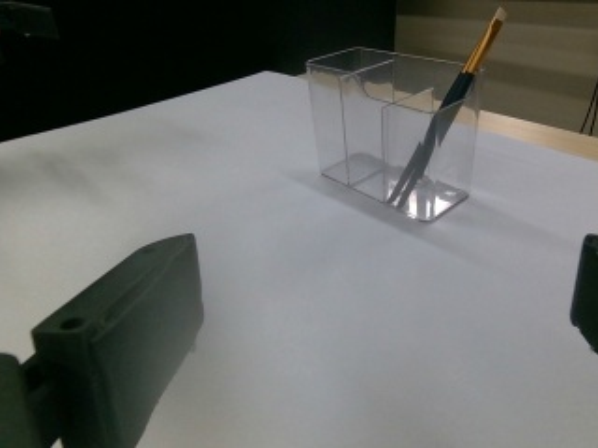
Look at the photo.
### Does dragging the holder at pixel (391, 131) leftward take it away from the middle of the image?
no

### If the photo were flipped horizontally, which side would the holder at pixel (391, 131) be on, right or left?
left

